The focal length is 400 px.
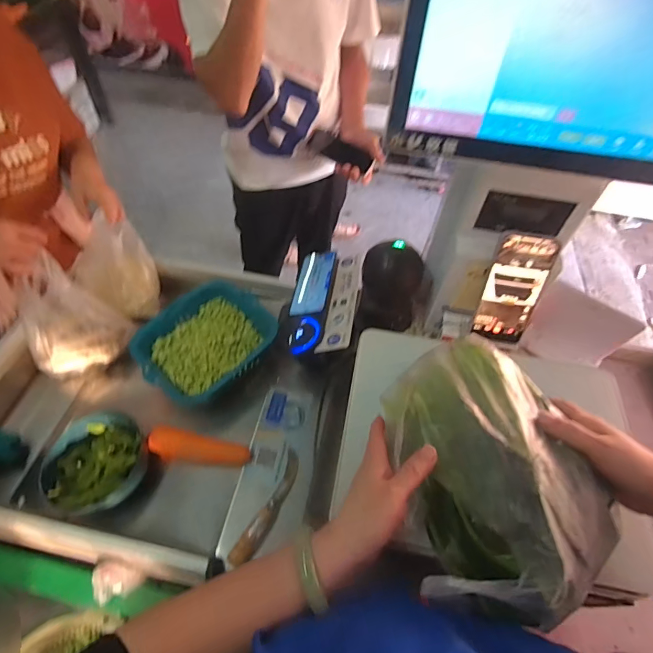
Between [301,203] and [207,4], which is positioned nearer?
[207,4]

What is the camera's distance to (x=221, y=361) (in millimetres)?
745

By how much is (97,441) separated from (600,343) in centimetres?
81.9

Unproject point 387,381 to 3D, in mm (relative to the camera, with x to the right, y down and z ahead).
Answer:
(73, 66, 483)

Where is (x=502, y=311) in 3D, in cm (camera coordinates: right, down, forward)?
(24.1, -2.0, 55.0)

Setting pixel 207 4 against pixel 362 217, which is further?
pixel 362 217

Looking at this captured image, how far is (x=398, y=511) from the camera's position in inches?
12.96

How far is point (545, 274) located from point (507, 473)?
28.3 cm

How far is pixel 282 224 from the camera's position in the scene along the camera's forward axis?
1211mm

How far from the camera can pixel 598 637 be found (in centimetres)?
54.0

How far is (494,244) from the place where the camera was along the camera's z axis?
506mm

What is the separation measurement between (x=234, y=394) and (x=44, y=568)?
1.205 feet

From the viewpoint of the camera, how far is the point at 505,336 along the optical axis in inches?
22.56

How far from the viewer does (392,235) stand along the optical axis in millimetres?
2505

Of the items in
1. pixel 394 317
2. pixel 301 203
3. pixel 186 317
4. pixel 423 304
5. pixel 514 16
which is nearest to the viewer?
pixel 514 16

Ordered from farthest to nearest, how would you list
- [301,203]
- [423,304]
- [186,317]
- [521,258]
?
[301,203] > [186,317] > [423,304] > [521,258]

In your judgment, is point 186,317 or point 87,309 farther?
point 186,317

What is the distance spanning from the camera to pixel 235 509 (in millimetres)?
608

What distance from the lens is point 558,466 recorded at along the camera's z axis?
35.3 cm

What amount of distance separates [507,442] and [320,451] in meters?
0.282

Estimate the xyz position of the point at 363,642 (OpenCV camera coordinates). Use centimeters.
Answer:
(2.4, 20.5, 26.1)

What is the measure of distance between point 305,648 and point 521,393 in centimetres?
30.0

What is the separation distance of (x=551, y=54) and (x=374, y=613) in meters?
0.482
